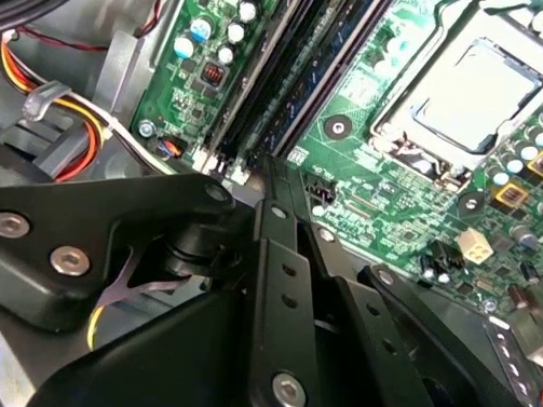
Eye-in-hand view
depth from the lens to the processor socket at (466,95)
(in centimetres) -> About 17.4 cm.
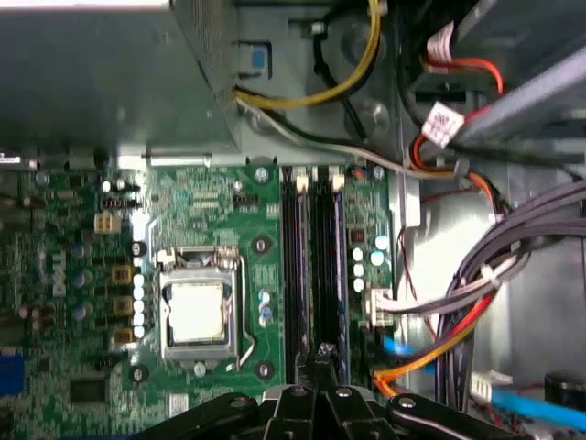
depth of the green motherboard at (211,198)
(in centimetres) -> About 22.2 cm.
